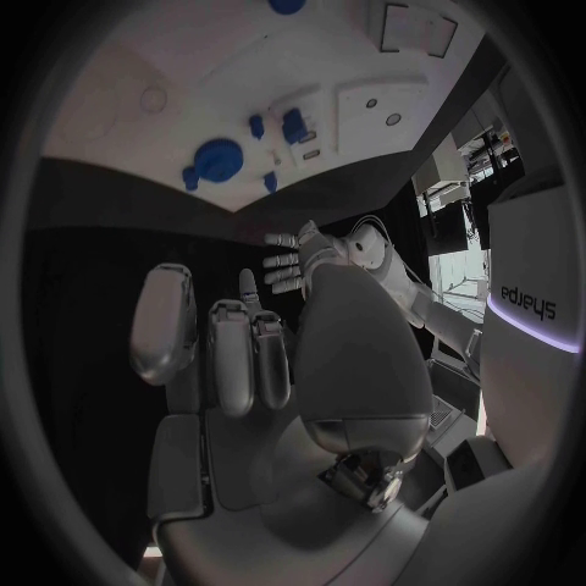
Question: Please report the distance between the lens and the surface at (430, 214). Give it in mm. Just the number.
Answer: 1172

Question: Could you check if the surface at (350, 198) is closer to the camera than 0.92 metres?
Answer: Yep.

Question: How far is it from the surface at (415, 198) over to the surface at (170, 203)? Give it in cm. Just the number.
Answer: 184.8

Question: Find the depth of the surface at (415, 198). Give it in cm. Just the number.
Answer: 121.3

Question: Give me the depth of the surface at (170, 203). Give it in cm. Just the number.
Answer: 20.8

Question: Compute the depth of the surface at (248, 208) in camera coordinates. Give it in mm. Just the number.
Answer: 340

